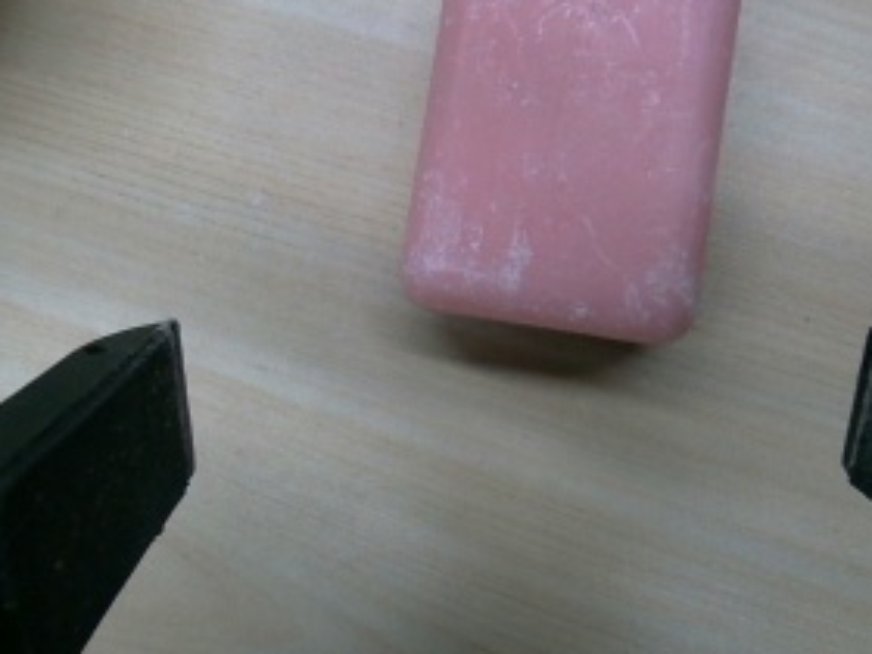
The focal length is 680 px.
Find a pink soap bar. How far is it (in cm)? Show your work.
Pixel: (590, 17)
Edge pixels: (430, 99), (717, 140)
Span in pixels = √((717 - 430)² + (140 - 99)²) = 290 px
Actual span ≈ 4.9 cm
Depth = focal length · actual span / span in pixels = 680 · 4.9 / 290 = 11.5 cm
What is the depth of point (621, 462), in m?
0.141
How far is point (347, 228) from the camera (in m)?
0.149
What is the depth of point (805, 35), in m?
0.141
